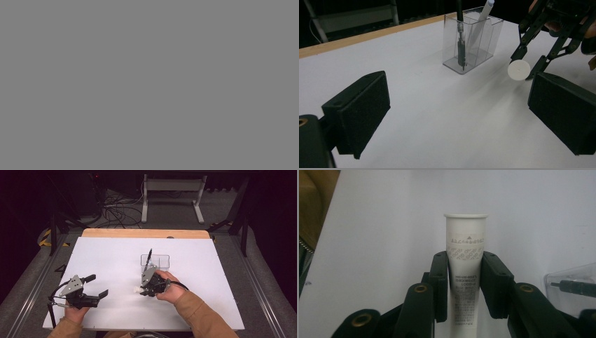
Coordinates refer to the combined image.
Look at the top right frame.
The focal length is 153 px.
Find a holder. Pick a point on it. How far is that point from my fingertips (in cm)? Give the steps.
Where the fingertips would meet: at (461, 86), depth ≈ 11.2 cm
Holder: at (473, 38), depth ≈ 26.5 cm
Forward = object depth - fingertip depth = 26.5 - 11.2 = 15.3 cm
Right of the fingertips ≈ 3.5 cm
Down from the fingertips ≈ -8.1 cm
Straight-line distance = √(forward² + right² + down²) = √(15.3² + 3.5² + (-8.1)²) = 17.7 cm
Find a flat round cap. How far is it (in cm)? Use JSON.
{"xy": [519, 70], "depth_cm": 20.1}
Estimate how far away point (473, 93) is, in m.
0.267
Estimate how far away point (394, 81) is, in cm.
28.2
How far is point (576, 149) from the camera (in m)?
0.064
